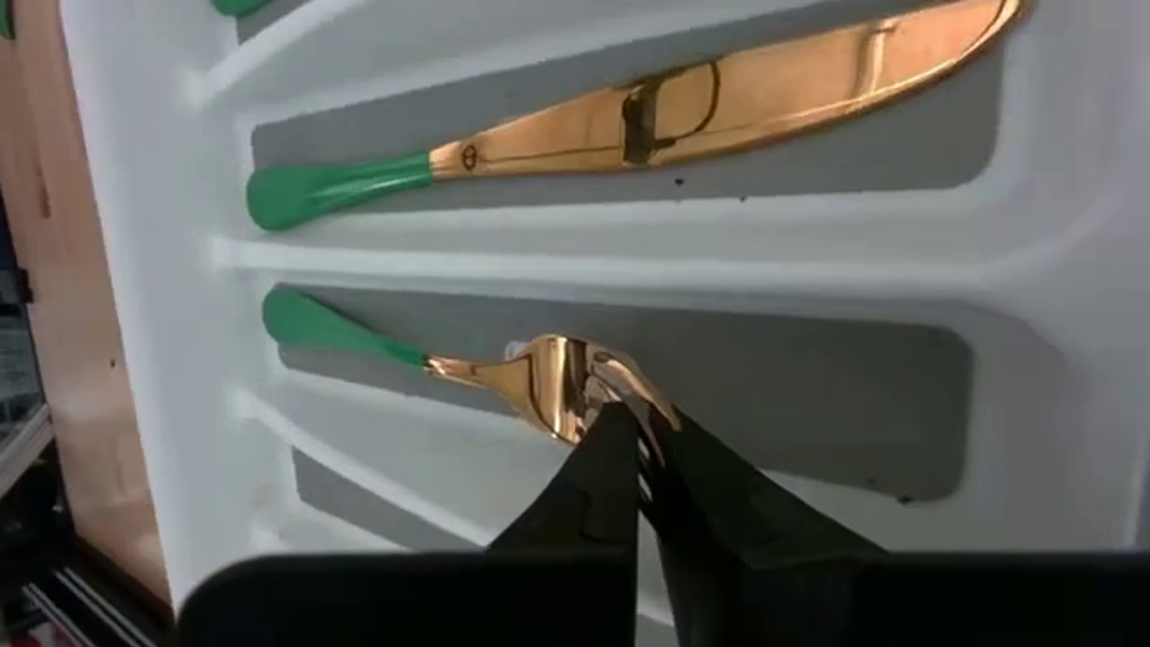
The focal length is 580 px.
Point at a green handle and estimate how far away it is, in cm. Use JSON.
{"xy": [297, 194], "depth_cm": 19.4}
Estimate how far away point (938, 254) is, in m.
0.101
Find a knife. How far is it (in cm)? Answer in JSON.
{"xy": [721, 106], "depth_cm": 11.5}
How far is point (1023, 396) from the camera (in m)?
0.098
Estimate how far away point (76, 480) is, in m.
0.446
